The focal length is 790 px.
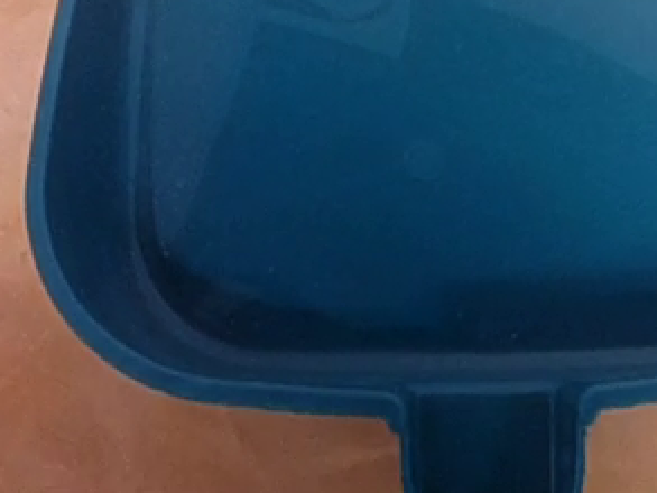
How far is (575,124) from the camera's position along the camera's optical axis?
0.111 m

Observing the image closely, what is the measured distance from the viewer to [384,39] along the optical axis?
11.7cm

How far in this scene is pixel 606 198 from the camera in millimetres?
109

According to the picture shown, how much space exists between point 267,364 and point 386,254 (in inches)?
0.92

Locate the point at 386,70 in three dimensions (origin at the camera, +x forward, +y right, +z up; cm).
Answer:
(11.6, 0.8, 2.6)

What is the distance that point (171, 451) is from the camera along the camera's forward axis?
0.130 m

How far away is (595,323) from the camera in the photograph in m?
0.105

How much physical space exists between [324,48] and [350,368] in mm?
49

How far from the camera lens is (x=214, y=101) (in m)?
0.117

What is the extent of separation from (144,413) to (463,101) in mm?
74

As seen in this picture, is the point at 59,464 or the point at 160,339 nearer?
the point at 160,339

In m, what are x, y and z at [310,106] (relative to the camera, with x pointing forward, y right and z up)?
(0.116, -0.003, 0.021)

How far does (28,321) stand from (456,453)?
3.56 inches

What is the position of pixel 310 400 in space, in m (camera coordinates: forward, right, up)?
(0.083, -0.002, -0.016)

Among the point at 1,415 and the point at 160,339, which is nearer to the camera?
the point at 160,339

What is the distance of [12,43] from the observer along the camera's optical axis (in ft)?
0.525

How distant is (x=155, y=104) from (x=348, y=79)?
30 millimetres

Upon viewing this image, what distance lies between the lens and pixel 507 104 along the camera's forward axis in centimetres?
11.3

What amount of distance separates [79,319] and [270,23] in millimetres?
57

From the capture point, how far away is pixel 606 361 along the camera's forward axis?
0.095 m
